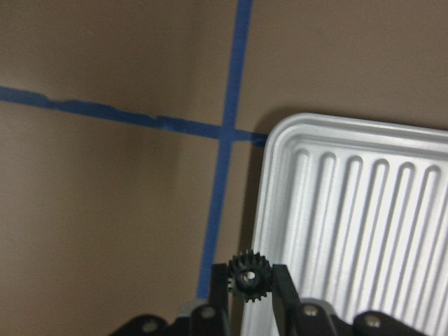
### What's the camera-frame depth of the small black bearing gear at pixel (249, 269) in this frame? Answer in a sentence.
From the viewpoint of this photo, the small black bearing gear at pixel (249, 269) is 15 cm away.

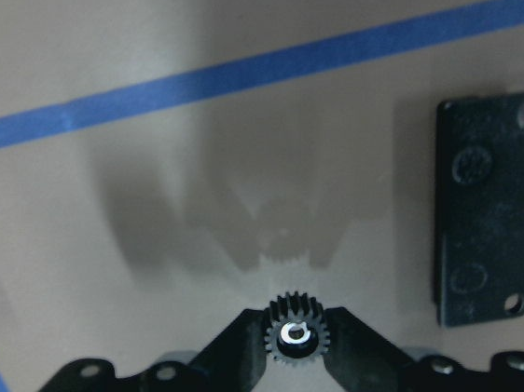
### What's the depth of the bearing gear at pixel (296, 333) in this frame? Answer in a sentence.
From the viewpoint of this photo, the bearing gear at pixel (296, 333) is 14 cm away.

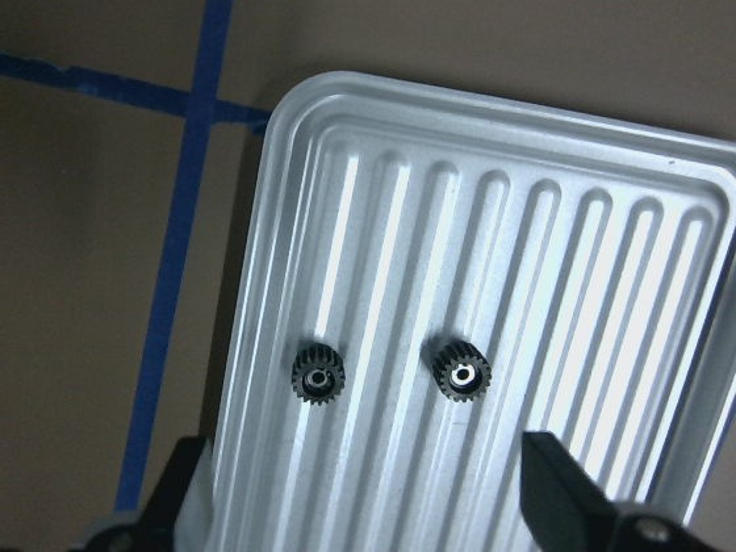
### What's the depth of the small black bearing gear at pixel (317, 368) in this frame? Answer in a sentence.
From the viewpoint of this photo, the small black bearing gear at pixel (317, 368) is 24 cm away.

